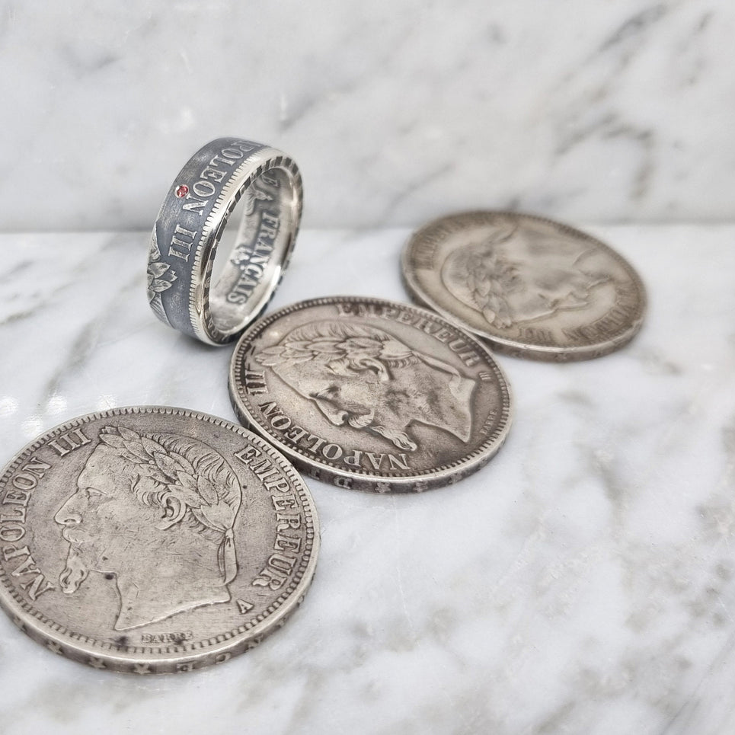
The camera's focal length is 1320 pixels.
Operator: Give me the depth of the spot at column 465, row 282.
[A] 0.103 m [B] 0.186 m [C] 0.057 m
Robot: B
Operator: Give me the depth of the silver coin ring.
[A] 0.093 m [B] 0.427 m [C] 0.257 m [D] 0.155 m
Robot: D
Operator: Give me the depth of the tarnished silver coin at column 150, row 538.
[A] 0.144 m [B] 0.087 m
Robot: A
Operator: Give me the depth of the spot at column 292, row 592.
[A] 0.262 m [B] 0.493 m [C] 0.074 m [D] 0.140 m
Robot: D
